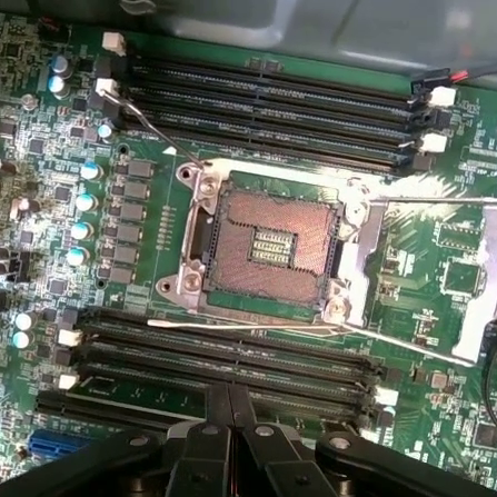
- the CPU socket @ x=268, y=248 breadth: 6 centimetres
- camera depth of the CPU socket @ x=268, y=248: 21 centimetres
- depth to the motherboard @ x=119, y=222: 21 centimetres
